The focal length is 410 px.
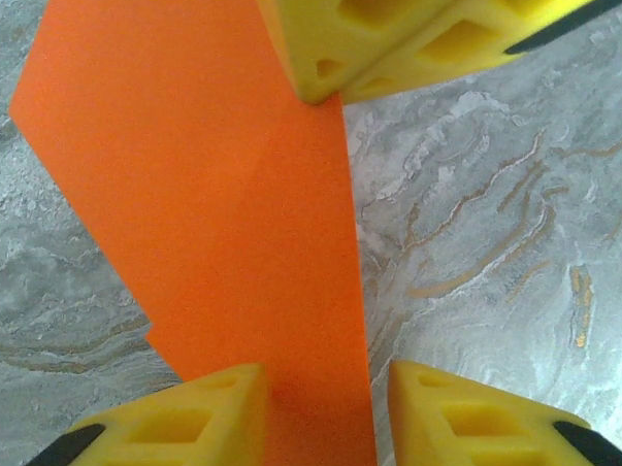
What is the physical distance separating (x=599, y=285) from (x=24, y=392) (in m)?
0.19

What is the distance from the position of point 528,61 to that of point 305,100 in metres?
0.11

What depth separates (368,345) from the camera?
0.12m

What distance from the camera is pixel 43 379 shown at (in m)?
0.14

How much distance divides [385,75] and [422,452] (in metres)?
0.06

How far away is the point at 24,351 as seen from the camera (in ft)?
0.47

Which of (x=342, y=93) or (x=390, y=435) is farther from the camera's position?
(x=390, y=435)

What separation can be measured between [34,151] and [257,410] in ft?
0.49

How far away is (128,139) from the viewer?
0.14 metres

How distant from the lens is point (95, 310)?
0.14 metres

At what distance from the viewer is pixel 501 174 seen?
0.427 feet

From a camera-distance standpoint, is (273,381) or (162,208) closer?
(273,381)

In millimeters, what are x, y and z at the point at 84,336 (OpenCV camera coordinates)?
(-78, 36, 140)

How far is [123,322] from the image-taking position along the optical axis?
0.14m

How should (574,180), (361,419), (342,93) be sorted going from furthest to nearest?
1. (574,180)
2. (361,419)
3. (342,93)

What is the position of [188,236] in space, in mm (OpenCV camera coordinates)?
(-39, 1, 130)

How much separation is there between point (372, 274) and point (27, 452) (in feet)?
0.41

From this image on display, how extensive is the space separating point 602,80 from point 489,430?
12.6 centimetres

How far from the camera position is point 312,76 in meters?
0.06

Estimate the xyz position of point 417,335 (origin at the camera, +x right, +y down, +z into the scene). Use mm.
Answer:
(32, 31, 121)

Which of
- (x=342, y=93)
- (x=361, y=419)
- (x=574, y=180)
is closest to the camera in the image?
(x=342, y=93)

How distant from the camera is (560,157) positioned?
0.421ft
